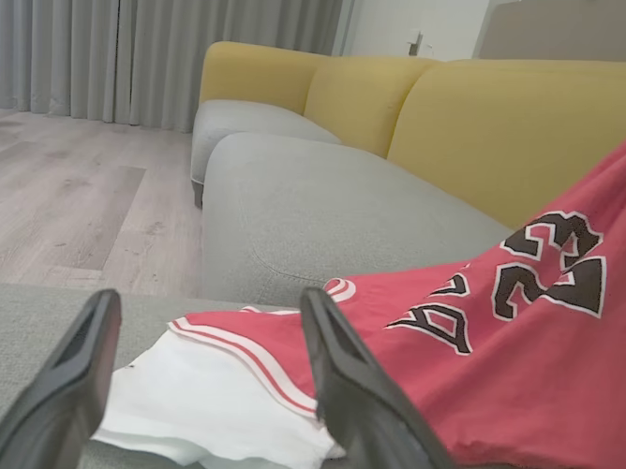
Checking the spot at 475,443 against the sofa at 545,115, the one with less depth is the spot at 475,443.
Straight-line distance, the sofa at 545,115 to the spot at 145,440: 1.04 meters.
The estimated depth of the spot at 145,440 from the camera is 0.20 meters.
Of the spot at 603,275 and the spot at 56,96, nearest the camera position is the spot at 603,275.
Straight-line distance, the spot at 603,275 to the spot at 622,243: 0.03 meters.
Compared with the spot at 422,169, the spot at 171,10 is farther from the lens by 1.75 meters.
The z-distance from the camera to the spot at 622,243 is 0.33 meters.
